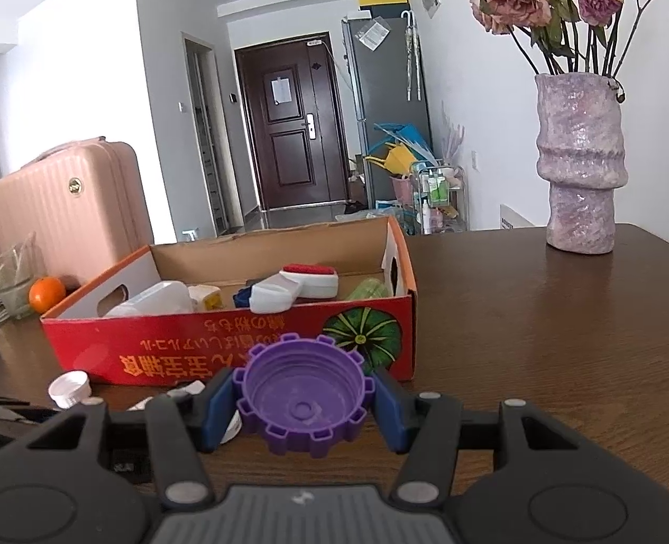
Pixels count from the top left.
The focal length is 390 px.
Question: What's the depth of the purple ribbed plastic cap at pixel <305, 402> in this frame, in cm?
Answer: ~12.8 cm.

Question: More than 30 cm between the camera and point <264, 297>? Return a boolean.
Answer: False

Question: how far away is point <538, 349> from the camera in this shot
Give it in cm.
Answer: ~28.9 cm.

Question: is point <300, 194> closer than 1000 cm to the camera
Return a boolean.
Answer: True

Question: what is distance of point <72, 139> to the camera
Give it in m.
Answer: ~2.519 m.

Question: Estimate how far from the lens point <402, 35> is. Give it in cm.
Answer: ~257.5 cm.

